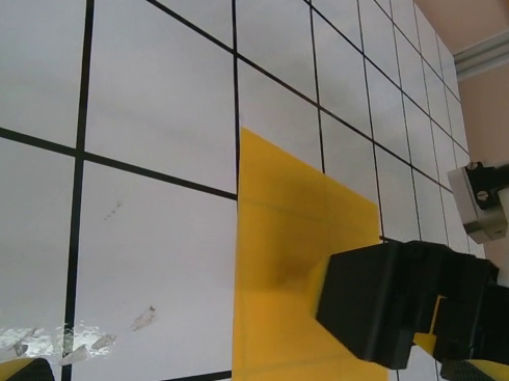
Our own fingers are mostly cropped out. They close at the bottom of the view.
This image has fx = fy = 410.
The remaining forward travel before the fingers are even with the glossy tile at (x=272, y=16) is 284 millimeters.
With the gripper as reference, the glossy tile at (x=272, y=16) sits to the right.
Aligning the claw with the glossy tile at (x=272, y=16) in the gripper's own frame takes 17 millimeters to the right and 79 millimeters up.
